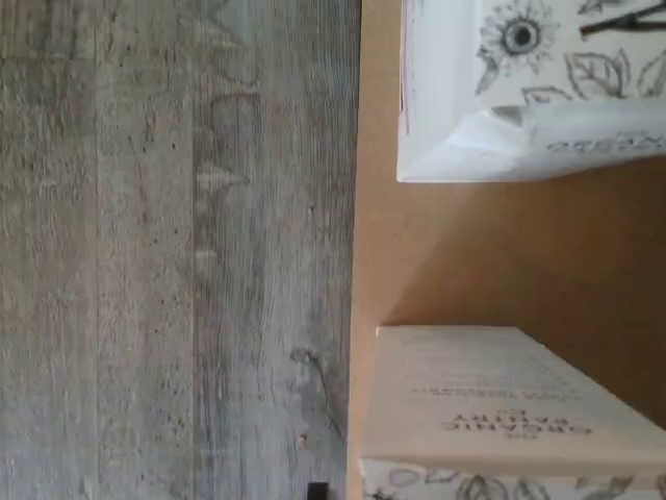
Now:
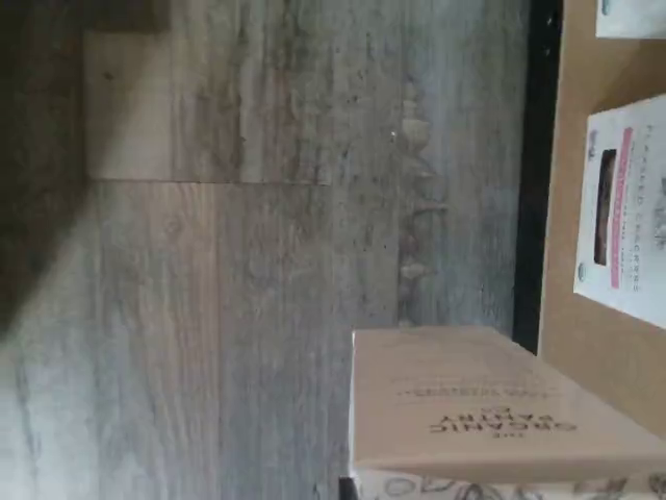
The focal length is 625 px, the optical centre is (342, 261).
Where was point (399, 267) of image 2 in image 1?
[194, 174]
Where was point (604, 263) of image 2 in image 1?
[405, 100]
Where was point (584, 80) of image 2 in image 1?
out of view
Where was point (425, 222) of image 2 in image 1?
[229, 112]
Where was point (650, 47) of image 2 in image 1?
out of view
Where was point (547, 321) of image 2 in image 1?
[363, 223]
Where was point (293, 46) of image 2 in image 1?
out of view
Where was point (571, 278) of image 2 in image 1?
[395, 158]
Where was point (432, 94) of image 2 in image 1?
out of view
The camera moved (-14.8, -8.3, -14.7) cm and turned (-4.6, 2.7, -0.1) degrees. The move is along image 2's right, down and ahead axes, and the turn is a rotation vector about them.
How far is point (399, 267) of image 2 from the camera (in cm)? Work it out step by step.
Match in image 1: (194, 174)
Lens distortion: small
Corrected for the turn = (194, 174) rotated by (4.6, -2.7, 0.1) degrees = (160, 120)
Disparity in x = 160 − 399 = -239 px
Pixels from centre = 160 − 342 = -182 px
Depth = (focal length × move right − pixels from centre × move ahead) / disparity = (625 × (-14.8) − (-182) × (-14.7)) / (-239) = (-9250 − 2675.4) / (-239) = -11925.4 / (-239) = 49.9 cm
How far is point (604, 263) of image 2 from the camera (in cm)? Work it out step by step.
Match in image 1: (405, 100)
Lens distortion: small
Corrected for the turn = (405, 100) rotated by (4.6, -2.7, 0.1) degrees = (377, 46)
Disparity in x = 377 − 604 = -227 px
Pixels from centre = 377 − 342 = 35 px
Depth = (focal length × move right − pixels from centre × move ahead) / disparity = (625 × (-14.8) − 35 × (-14.7)) / (-227) = (-9250 − (-514.5)) / (-227) = -8735.5 / (-227) = 38.5 cm
